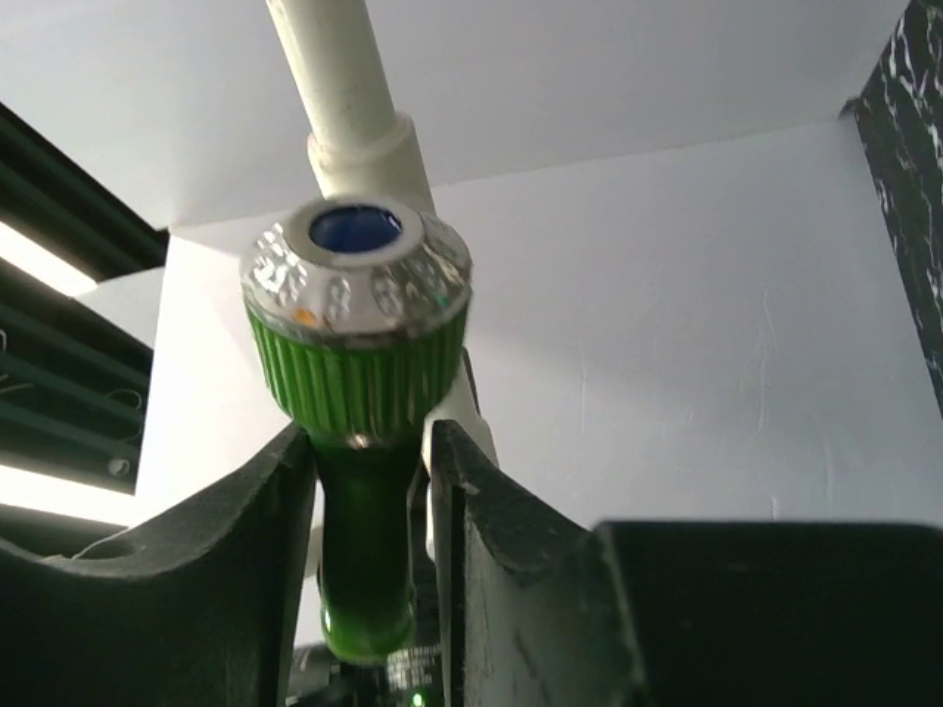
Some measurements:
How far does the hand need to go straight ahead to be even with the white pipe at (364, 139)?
87 millimeters
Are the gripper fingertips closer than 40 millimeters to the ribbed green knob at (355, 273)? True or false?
false
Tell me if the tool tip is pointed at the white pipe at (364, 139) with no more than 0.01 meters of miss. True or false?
false
